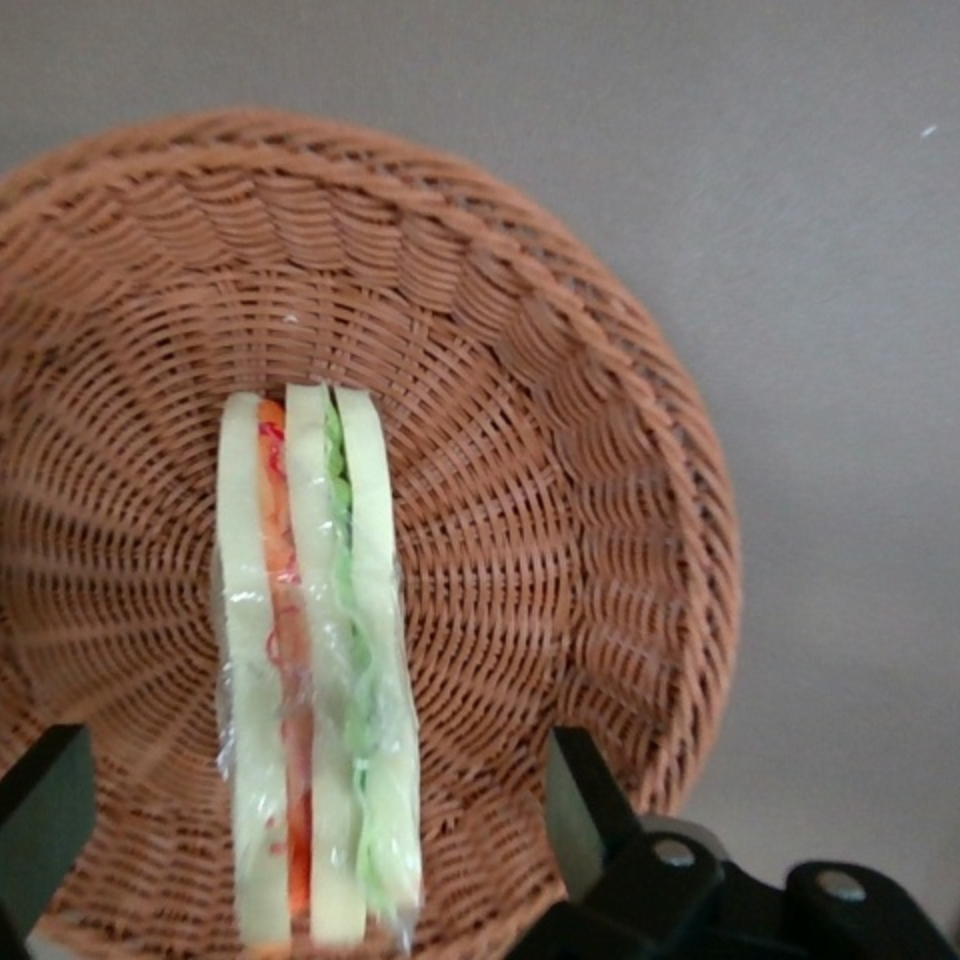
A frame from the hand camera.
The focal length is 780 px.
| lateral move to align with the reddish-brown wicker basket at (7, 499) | 12.4cm to the left |
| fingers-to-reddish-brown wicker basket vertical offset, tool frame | 2.9cm up |
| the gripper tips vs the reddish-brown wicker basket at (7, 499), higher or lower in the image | lower |
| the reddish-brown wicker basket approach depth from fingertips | 12.5cm |
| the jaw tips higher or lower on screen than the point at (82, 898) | higher |
